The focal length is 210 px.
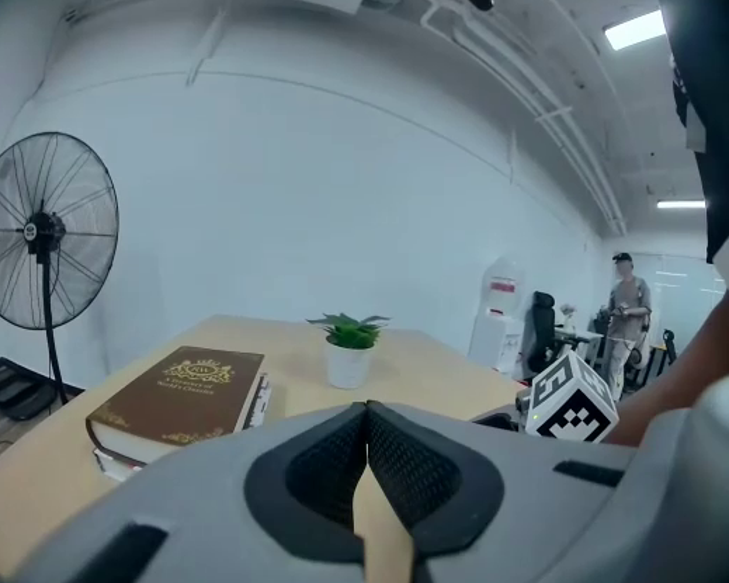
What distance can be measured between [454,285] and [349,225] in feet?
2.812

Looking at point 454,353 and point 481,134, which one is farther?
point 481,134

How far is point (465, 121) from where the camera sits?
136.9cm

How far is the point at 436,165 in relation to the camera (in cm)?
130.3

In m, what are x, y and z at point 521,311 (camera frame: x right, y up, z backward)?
(1.542, -0.183, -1.818)

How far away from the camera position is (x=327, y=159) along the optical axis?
3.460ft

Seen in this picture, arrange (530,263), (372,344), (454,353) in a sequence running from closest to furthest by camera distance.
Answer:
1. (372,344)
2. (454,353)
3. (530,263)

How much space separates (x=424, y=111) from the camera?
1234 mm

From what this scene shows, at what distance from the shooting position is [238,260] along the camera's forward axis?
37.68 inches

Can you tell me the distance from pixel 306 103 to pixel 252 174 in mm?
543

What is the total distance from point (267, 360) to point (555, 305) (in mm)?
2764

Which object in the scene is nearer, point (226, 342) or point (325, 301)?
point (226, 342)

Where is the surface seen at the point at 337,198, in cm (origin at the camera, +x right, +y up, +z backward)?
(-14.3, 50.7, -110.1)

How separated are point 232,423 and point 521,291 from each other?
183.8 cm

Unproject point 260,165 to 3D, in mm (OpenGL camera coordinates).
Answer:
(-527, 655, -934)

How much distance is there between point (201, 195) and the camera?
0.847 meters

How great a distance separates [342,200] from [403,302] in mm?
713

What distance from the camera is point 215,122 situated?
807mm

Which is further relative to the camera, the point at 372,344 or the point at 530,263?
the point at 530,263

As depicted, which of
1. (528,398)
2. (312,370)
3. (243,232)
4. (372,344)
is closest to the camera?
(528,398)

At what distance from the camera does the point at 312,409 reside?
0.330 metres

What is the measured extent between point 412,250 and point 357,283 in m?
0.410

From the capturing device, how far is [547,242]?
1.910 m
